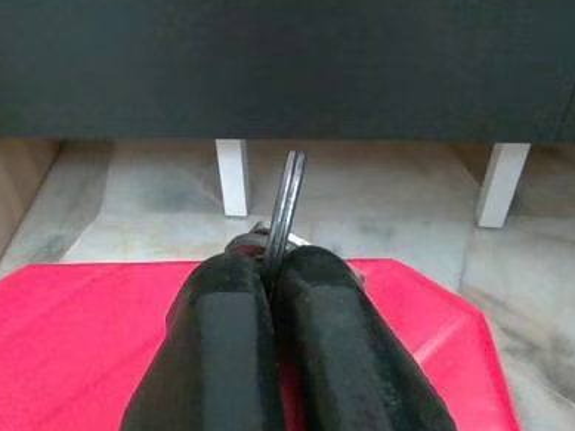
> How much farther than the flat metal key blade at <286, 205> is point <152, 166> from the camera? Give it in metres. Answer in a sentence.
The depth gap between the flat metal key blade at <286, 205> and the farther point <152, 166> is 0.980 m.
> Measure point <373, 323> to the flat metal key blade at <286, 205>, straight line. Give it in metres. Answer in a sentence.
In the real scene, point <373, 323> and the flat metal key blade at <286, 205> are separated by 0.037 m, point to point.
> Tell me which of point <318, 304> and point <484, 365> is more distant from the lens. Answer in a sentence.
Looking at point <318, 304> and point <484, 365>, the one further back is point <484, 365>.
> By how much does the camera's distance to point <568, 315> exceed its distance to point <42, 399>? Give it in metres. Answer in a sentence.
From the camera, point <568, 315> is more distant than point <42, 399> by 0.591 m.
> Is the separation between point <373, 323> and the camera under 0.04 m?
no
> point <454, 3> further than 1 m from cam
no
